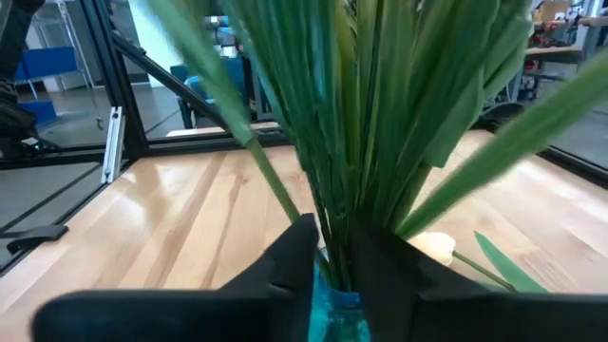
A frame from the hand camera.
[request] dist point (215, 219) to point (348, 49) in cm? Use a full sentence.
[reply] The real-world distance between point (215, 219) and point (348, 49) is approximately 35.2 centimeters.
[request] point (499, 83) vs point (49, 107), which is further away
Use a full sentence.
[reply] Measured from the camera, the farther of point (499, 83) and point (49, 107) is point (49, 107).
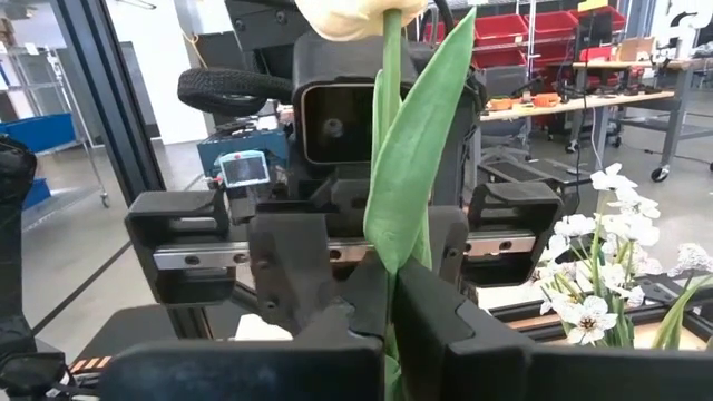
[request] dist point (605, 113) to point (8, 101) in cm? Use a full sentence.
[reply] The real-world distance between point (605, 113) and point (8, 101) is approximately 554.9 centimeters.
[request] point (694, 71) vs point (491, 277), which is further away
Use a full sentence.
[reply] Measured from the camera, the farther of point (694, 71) and point (491, 277) is point (694, 71).
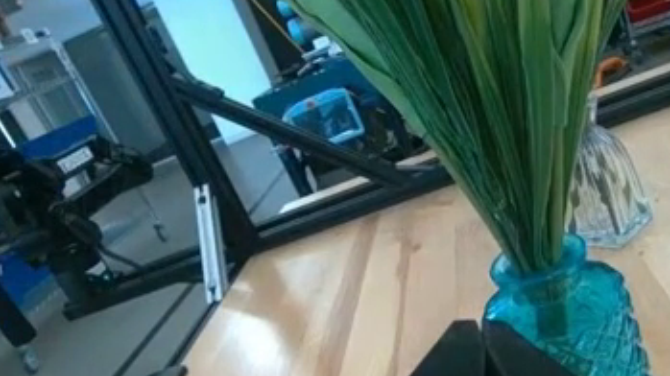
[request] dist point (81, 254) to point (486, 137) in cm? Use a full sentence.
[reply] The real-world distance between point (81, 254) and point (486, 137) is approximately 78.7 centimeters.
[request] point (521, 346) vs point (356, 208), which is further away
Use a full sentence.
[reply] Measured from the camera, the farther of point (521, 346) and point (356, 208) is point (356, 208).
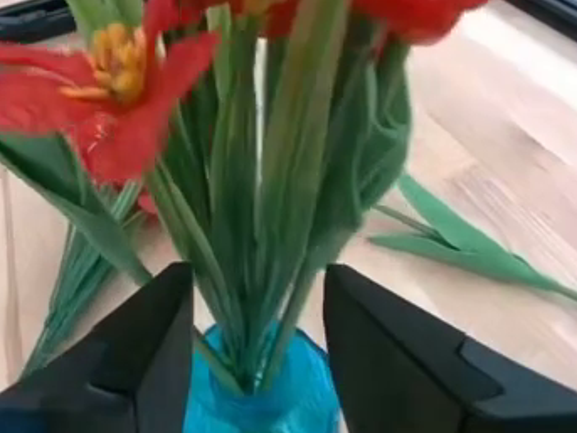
[request] dist point (574, 251) to point (29, 221) in cm? Use a full sentence.
[reply] The real-world distance between point (574, 251) and point (29, 221) is approximately 36.1 centimeters.
[request] point (273, 376) vs point (84, 214), which is further away
Use a full sentence.
[reply] Measured from the camera, the farther of point (273, 376) and point (84, 214) is point (273, 376).
